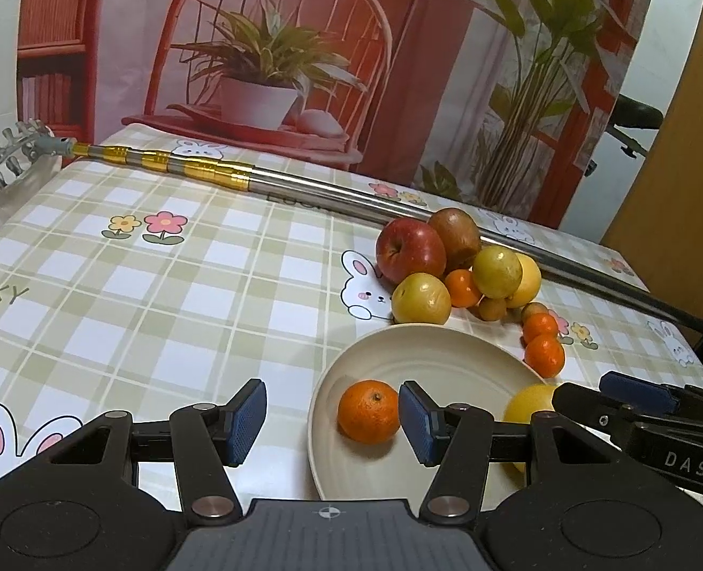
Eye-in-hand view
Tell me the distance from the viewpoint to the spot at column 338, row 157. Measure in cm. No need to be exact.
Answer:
~74 centimeters
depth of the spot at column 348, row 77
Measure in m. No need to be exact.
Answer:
~0.64 meters
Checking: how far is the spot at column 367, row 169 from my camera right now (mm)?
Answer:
~763 millimeters
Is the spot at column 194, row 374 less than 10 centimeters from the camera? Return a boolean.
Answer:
false
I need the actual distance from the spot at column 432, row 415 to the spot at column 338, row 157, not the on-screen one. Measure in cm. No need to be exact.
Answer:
~69 centimeters
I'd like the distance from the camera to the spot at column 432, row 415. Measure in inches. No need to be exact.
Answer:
~4 inches
